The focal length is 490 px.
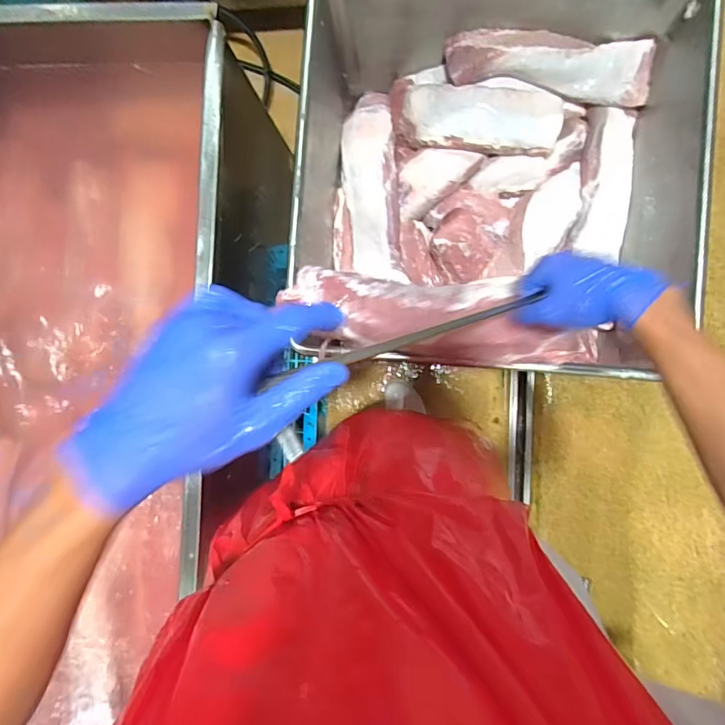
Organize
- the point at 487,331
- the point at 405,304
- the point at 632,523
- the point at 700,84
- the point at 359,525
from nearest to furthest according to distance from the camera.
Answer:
1. the point at 359,525
2. the point at 487,331
3. the point at 405,304
4. the point at 700,84
5. the point at 632,523

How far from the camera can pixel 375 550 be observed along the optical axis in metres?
0.33

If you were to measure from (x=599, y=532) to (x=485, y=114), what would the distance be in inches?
43.21

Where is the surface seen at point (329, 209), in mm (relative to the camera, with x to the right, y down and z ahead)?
(-71, -328, 1048)

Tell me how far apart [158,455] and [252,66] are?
1.41 m

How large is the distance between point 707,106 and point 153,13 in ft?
2.83

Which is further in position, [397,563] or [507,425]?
[507,425]

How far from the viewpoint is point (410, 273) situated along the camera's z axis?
106.5 cm

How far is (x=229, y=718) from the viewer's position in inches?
8.74

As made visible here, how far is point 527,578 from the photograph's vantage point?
28.3 centimetres

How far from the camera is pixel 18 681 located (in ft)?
0.89

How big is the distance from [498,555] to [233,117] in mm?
978

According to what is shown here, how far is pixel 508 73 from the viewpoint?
0.93 metres

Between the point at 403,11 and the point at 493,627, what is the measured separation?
44.53 inches

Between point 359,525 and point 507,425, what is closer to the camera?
point 359,525

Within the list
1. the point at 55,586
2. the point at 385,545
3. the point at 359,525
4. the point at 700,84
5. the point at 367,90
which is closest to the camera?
the point at 55,586

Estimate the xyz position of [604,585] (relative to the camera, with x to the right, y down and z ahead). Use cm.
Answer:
(66.3, 61.2, 133.8)

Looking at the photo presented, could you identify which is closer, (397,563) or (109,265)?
(397,563)

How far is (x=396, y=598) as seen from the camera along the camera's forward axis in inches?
10.89

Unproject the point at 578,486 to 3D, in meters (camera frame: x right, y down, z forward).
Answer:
(0.596, 0.342, 1.349)

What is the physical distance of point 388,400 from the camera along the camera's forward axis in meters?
1.38

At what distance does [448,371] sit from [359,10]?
34.71 inches

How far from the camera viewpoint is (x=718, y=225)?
1340 mm
